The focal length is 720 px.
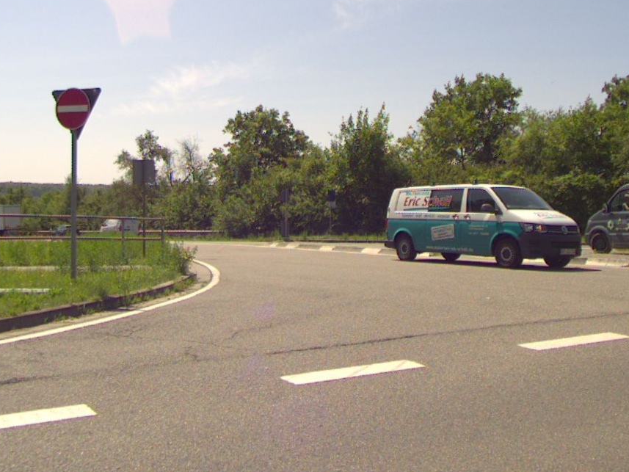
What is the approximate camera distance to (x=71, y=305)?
28.0ft

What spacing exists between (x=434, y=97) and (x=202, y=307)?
4445 centimetres

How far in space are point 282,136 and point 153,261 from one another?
44.1 meters

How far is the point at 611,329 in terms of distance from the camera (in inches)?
323

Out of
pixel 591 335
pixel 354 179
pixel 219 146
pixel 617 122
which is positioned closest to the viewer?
pixel 591 335

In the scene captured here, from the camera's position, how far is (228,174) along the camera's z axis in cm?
5478

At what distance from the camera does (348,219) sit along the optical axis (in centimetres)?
4434

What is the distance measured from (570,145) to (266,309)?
117 ft

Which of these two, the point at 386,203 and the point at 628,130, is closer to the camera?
the point at 386,203

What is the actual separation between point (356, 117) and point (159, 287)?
109 ft

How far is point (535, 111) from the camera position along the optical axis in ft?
143

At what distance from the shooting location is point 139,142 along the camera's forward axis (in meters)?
70.2

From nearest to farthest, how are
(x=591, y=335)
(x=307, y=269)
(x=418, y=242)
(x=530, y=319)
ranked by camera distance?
1. (x=591, y=335)
2. (x=530, y=319)
3. (x=307, y=269)
4. (x=418, y=242)

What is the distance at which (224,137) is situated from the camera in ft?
189

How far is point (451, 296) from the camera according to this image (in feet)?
33.7

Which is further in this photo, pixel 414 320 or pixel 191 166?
pixel 191 166

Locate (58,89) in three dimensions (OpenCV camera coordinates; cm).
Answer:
(-382, -209, 1033)

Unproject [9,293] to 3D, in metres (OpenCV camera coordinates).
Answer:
(-3.70, 0.67, 8.45)

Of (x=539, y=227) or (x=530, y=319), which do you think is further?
(x=539, y=227)

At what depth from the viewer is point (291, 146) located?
58613mm

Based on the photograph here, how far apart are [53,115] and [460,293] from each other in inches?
254

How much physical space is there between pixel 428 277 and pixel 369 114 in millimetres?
31400

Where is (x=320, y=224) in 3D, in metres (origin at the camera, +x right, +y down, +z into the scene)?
(0.29, -0.68, 45.35)
